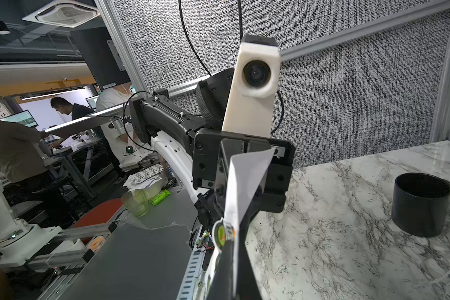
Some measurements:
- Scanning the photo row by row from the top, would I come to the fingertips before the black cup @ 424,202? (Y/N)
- N
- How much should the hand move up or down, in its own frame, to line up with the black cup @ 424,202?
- down: 5.7in
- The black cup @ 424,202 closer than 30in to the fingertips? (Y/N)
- Y
